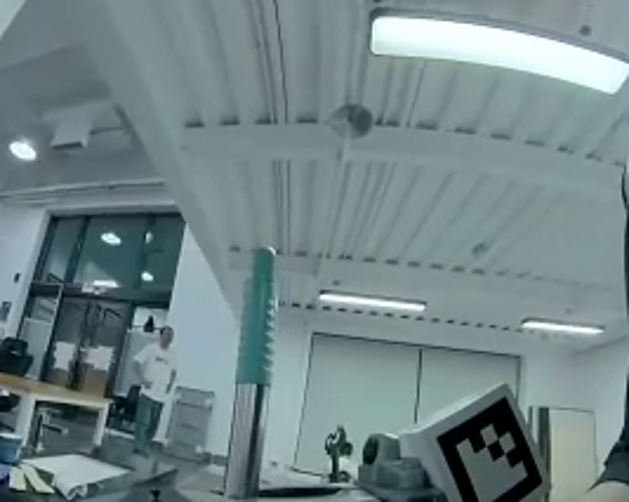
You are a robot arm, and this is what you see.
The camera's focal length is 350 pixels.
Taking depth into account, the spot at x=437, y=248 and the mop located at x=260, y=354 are 3.7 m apart.
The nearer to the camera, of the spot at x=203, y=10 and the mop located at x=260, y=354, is the mop located at x=260, y=354.
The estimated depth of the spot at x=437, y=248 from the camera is 3.7 m.
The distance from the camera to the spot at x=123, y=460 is 1.2 m.
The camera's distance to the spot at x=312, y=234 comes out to 3.6 m.
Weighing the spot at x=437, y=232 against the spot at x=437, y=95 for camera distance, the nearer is the spot at x=437, y=95.
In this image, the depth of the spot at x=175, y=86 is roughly 1.9 m.
